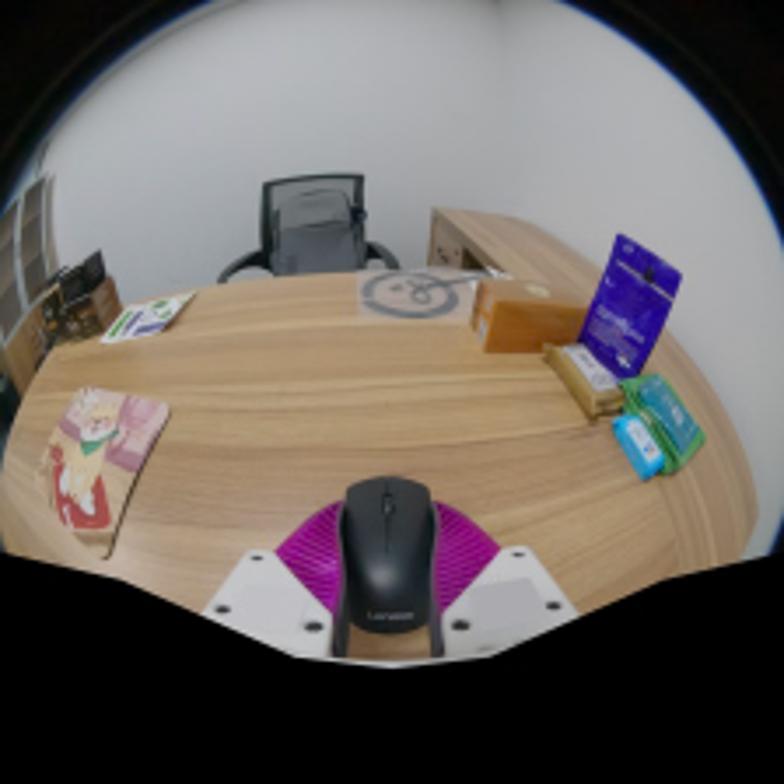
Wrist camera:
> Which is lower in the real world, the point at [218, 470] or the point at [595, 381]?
point at [218, 470]
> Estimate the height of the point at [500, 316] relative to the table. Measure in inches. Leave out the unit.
2.1
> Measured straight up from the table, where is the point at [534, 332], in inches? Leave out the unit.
1.3
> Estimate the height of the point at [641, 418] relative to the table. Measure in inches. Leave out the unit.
0.8
